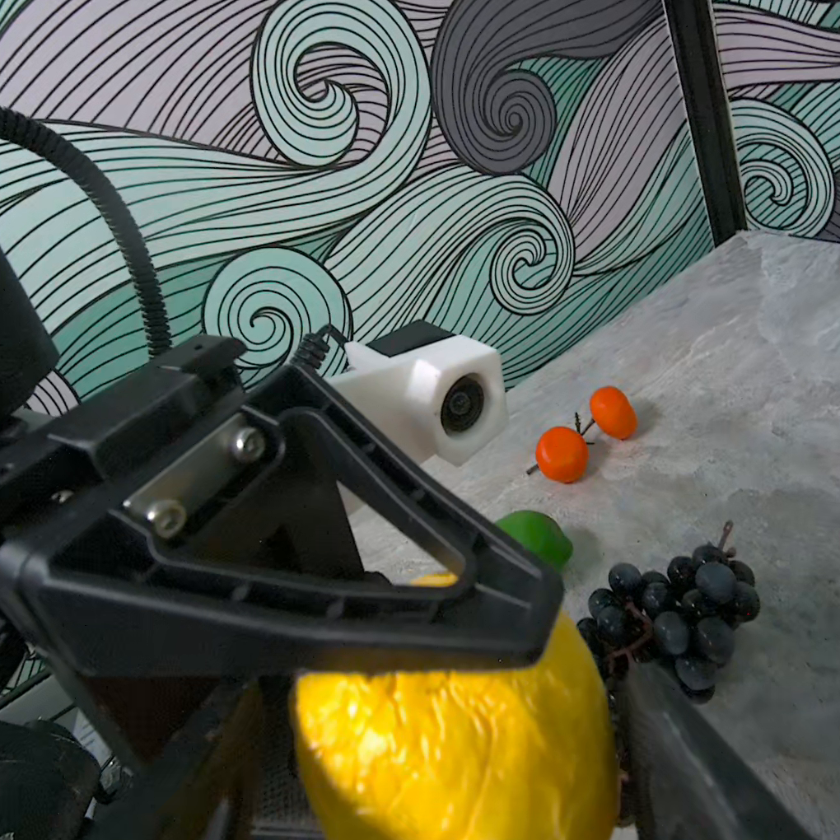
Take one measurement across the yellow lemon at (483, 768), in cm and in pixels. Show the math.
Physical span ≈ 4.8 cm
Edges: (314, 808), (612, 738)
Span in pixels = √((612 − 314)² + (808 − 738)²) = 306 px
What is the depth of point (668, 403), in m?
0.502
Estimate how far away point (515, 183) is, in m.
0.614
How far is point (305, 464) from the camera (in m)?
0.121
